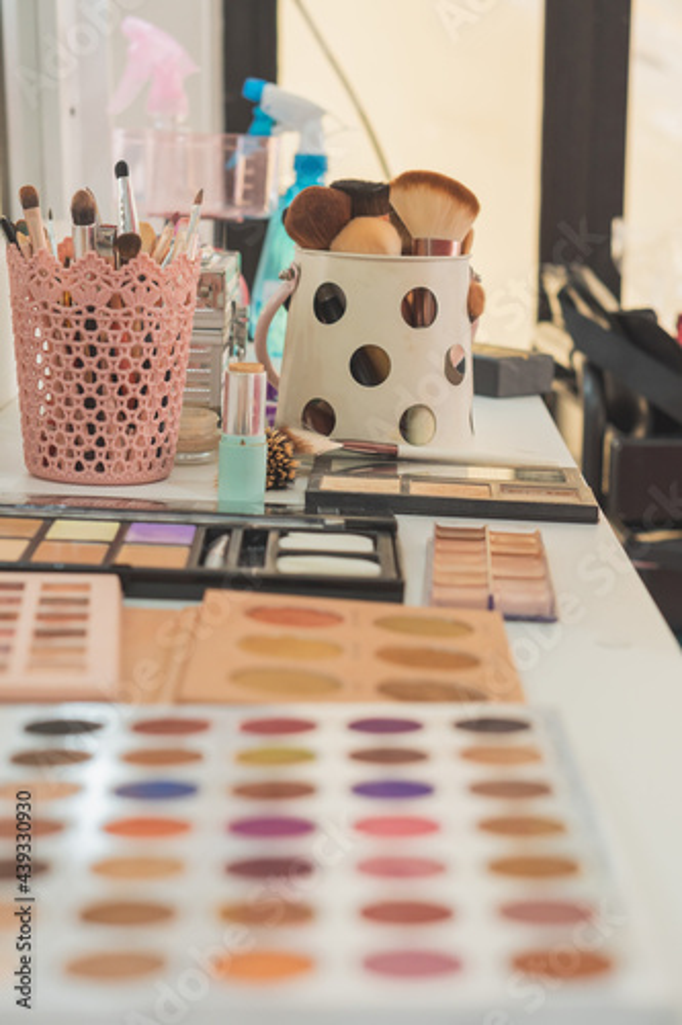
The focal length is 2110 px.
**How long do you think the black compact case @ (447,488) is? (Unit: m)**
0.16 meters

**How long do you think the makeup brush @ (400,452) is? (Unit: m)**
0.17 meters

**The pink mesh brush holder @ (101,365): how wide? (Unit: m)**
0.10 meters

